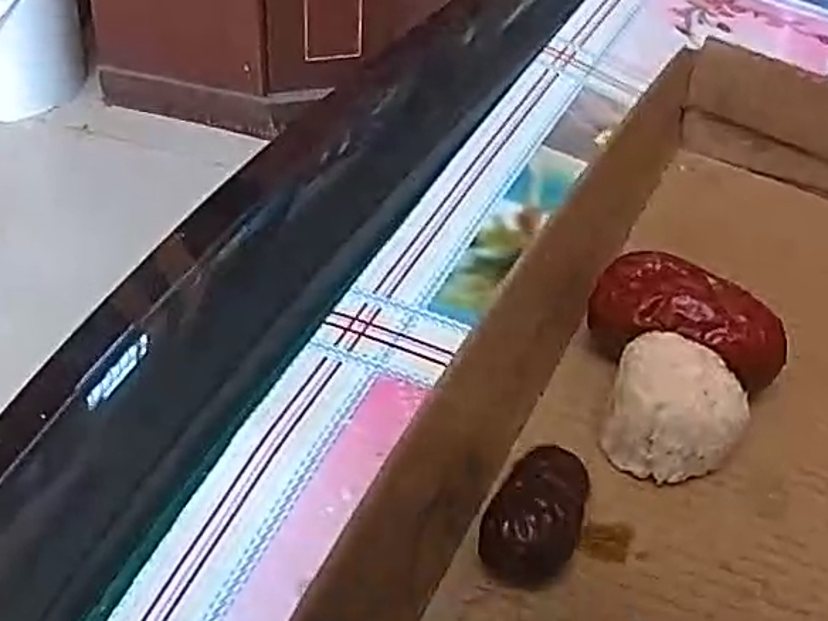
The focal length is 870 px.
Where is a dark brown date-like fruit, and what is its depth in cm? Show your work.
Position in the image: (528, 536)
Opposite edges: (504, 580), (569, 451)
Apparent size = √((569 − 504)² + (580 − 451)²) = 144 px
Real size ≈ 2.7 cm
Depth = focal length × real size ÷ apparent size = 870 × 2.7 ÷ 144 = 16.3 cm
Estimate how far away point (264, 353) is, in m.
0.193
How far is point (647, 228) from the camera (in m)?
0.237
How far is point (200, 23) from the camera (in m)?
1.340
